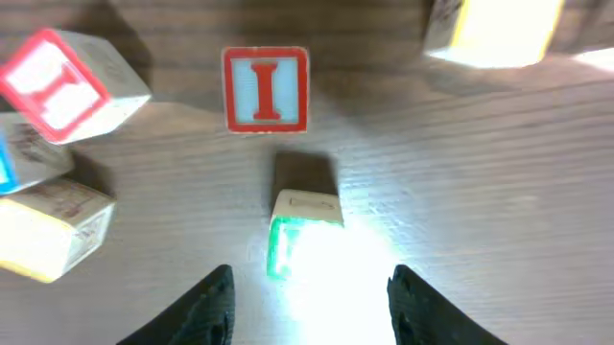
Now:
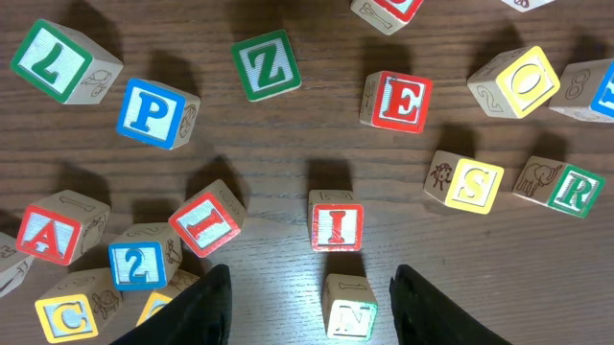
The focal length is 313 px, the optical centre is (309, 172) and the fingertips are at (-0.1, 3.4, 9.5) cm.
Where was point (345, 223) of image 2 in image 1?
[279, 84]
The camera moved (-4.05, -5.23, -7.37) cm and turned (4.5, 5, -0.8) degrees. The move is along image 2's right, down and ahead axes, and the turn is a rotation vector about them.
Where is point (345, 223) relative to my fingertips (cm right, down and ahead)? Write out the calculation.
Same point in image 1: (279, 84)
Lens distortion: small
Without the rotation = (279, 84) rotated by (-4.5, -5, 0.8) degrees = (253, 109)
Disparity in y = 109 − 223 = -114 px
Pixels from centre = 109 − 172 = -63 px
Depth = (focal length × move down − pixels from centre × move ahead) ÷ disparity = (313 × (-5.23) − (-63) × (-7.37)) ÷ (-114) = (-1636.99 − 464.31) ÷ (-114) = -2101.3 ÷ (-114) = 18.4 cm
Right of the camera = (x − centre x) × depth ÷ focal length = (345 − 309) × 18.4 ÷ 313 = 2.1 cm
Down from the camera = (y − centre y) × depth ÷ focal length = (223 − 172) × 18.4 ÷ 313 = 3.0 cm
Offset = (right, down, depth) − fingertips = (2.1, 3.0, 18.4) − (-0.1, 3.4, 9.5) = (2.2, -0.4, 8.9) cm
Between the fingers? no
